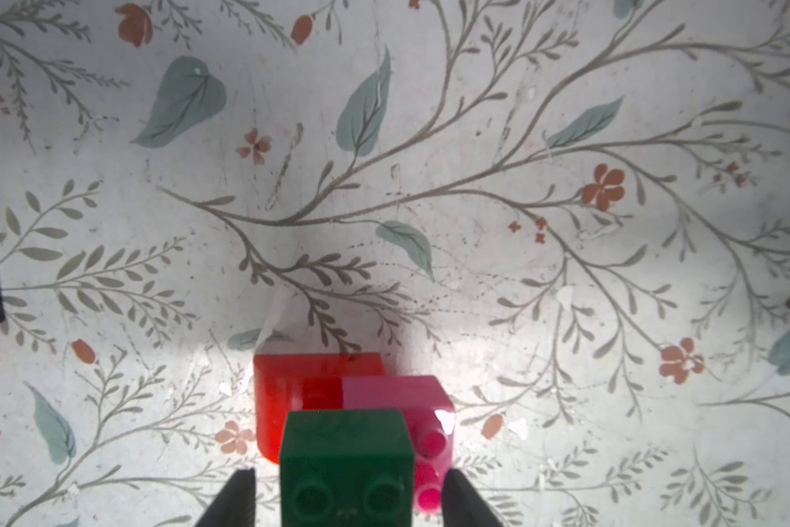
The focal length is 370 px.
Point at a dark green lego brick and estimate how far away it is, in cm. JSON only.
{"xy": [347, 463], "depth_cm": 8.3}
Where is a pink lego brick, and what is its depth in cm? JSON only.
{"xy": [417, 396], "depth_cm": 10.9}
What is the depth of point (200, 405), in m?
0.140
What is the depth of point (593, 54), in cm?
12.6
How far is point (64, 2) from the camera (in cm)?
11.4
